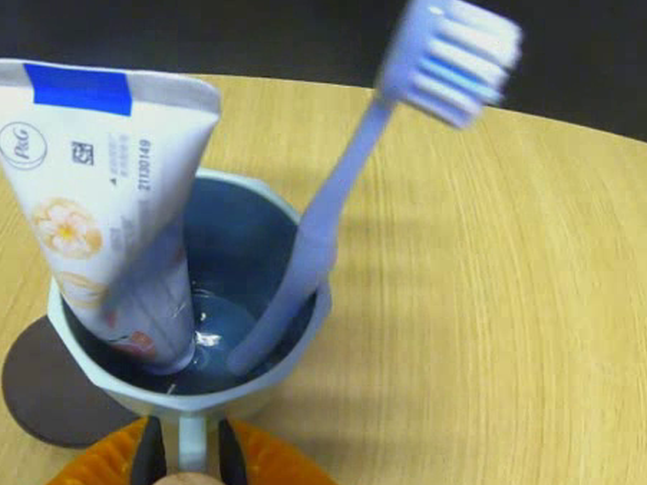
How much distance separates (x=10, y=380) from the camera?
0.595 feet

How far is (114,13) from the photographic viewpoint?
1.046 feet

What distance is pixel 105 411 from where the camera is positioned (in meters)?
0.180

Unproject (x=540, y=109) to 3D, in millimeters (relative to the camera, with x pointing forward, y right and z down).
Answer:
(391, 217, -134)

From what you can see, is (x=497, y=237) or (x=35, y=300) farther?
(x=497, y=237)

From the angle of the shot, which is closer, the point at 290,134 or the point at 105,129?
the point at 105,129

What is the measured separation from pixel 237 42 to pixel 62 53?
0.177 meters

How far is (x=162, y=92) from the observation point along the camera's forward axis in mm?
59

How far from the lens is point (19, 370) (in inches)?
7.30

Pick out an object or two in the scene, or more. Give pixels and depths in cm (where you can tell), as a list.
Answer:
- desktop [522, 343]: 25.7 cm
- pale blue-green cup [190, 383]
- dark round coaster [42, 393]: 17.9 cm
- light blue toothbrush [365, 149]
- white toothpaste [99, 192]: 7.0 cm

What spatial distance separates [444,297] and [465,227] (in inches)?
2.40

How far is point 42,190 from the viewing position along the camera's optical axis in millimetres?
68

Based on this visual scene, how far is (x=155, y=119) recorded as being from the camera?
62 mm

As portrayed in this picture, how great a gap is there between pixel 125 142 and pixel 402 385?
21.2 centimetres

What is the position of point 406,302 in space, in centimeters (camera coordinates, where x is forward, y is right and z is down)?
(26.3, 5.0, 3.8)

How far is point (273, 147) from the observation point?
1.047 feet

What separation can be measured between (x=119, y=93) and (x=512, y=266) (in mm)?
280

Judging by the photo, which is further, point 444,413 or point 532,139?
point 532,139
